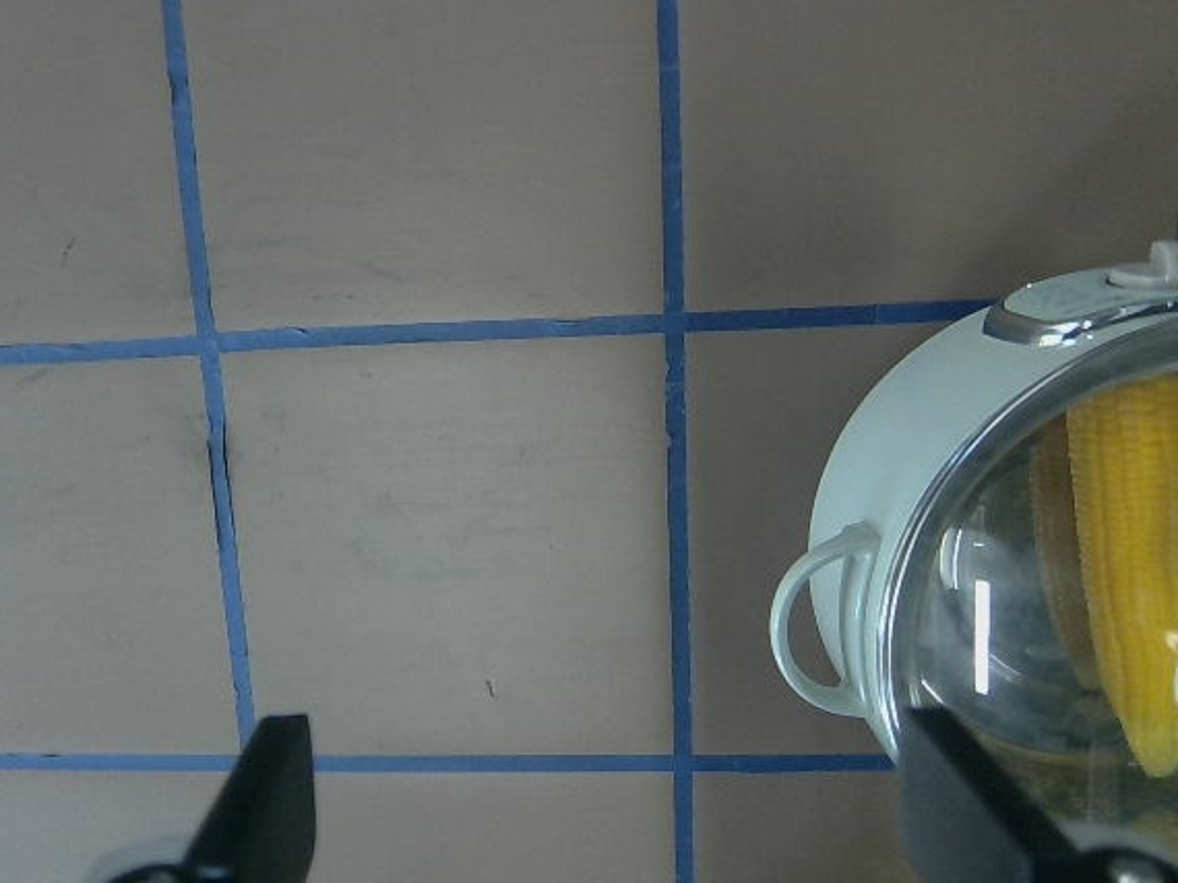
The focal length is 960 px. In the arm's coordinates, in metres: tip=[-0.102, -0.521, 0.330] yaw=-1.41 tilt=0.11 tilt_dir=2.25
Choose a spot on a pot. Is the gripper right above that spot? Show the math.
Pot: at (866, 491)
Going straight down, the gripper lands at: (607, 400)
Offset right in the picture ≈ 0.107 m
Offset up in the picture ≈ -0.021 m
Picture right, in the arm's axes = (cos(yaw), sin(yaw)) = (cos(-1.41), sin(-1.41)) = (0.160, -0.987)
Picture up, in the arm's axes = (-sin(yaw), cos(yaw)) = (0.987, 0.160)
Move = offset right * picture right + offset up * picture up = 0.107 * (0.160, -0.987) + (-0.021) * (0.987, 0.160) = (-0.004, -0.109) m
Goal = tip + move = (-0.102, -0.521) + (-0.004, -0.109) = (-0.106, -0.630) m
Distance to move = sqrt((-0.004)^2 + (-0.109)^2) = 0.109 m
Lined up (within 0.02 m)? 0.109 >= 0.02, so no
